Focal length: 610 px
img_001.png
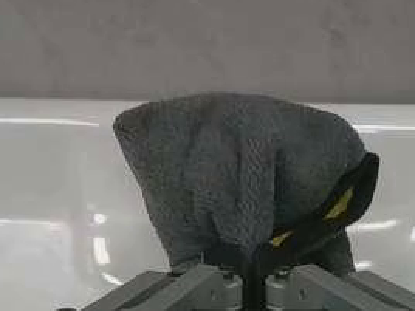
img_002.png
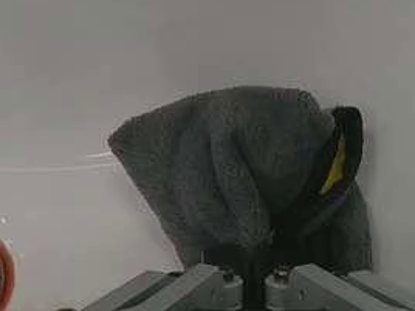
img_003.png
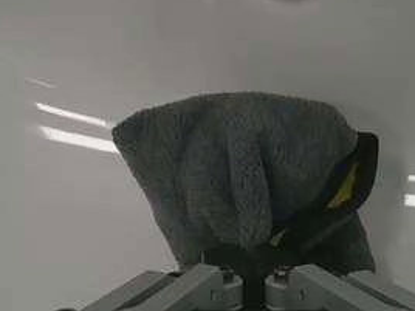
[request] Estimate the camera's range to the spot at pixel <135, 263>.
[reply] approximately 266 millimetres
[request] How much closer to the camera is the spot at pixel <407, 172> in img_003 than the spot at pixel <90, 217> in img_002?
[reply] 47 millimetres
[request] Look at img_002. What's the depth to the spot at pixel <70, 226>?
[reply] approximately 281 millimetres
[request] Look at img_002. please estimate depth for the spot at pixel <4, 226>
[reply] approximately 291 millimetres
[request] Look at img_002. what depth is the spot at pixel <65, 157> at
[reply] approximately 284 millimetres
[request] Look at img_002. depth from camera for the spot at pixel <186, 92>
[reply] approximately 257 millimetres
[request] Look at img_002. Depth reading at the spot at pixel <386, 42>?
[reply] approximately 218 millimetres
